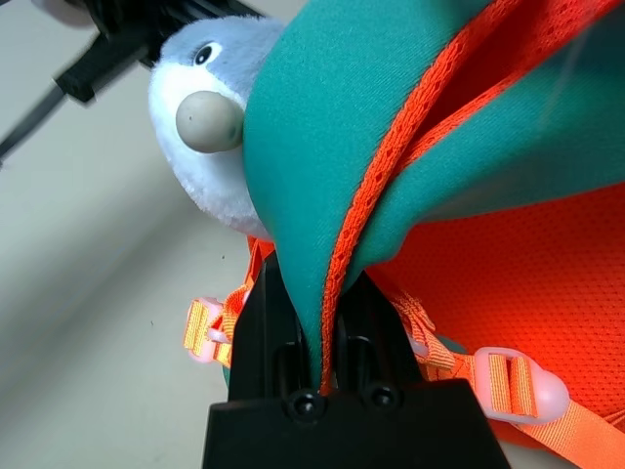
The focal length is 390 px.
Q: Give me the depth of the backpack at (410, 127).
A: The camera is 2.7 inches from the backpack at (410, 127).
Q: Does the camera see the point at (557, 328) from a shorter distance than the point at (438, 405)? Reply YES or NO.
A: NO
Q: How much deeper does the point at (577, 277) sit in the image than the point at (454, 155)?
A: Around 3.4 inches deeper.
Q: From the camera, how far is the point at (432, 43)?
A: It's roughly 2.6 inches from the lens.
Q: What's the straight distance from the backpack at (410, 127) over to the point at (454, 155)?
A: approx 0.4 inches
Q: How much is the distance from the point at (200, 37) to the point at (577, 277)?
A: 6.6 inches or so.
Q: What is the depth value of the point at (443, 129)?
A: It's roughly 2.7 inches from the lens.
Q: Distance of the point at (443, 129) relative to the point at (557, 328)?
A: I'd say 5.5 inches.
